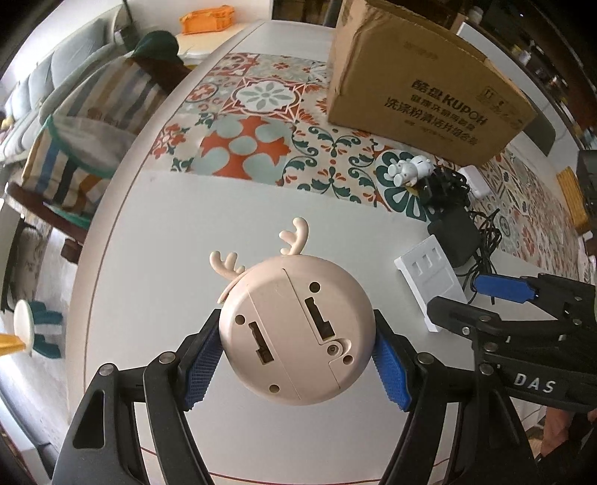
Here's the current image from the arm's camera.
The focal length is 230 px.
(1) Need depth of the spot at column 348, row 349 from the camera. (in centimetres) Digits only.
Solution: 8.6
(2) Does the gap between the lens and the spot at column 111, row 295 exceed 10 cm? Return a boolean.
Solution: true
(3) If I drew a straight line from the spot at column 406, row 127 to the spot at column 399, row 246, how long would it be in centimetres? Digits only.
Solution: 14.1
